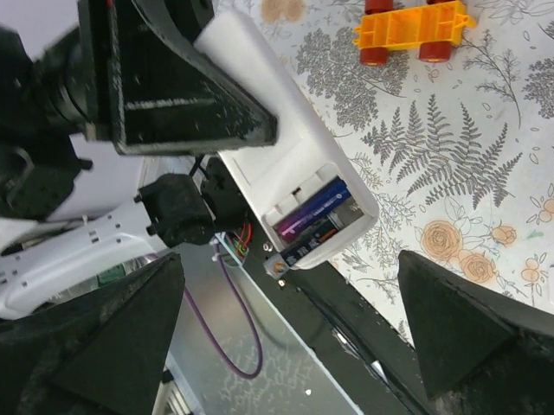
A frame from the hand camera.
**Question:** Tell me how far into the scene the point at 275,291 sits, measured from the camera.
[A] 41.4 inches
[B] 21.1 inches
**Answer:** [B] 21.1 inches

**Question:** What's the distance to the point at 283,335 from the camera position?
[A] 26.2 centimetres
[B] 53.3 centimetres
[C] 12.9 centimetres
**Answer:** [B] 53.3 centimetres

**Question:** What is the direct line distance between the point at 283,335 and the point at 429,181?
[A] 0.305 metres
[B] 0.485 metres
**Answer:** [A] 0.305 metres

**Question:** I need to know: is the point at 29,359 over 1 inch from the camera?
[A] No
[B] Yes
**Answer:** [B] Yes

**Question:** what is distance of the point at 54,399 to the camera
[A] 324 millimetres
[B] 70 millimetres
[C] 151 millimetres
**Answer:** [B] 70 millimetres

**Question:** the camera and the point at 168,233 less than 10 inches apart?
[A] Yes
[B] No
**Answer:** [B] No

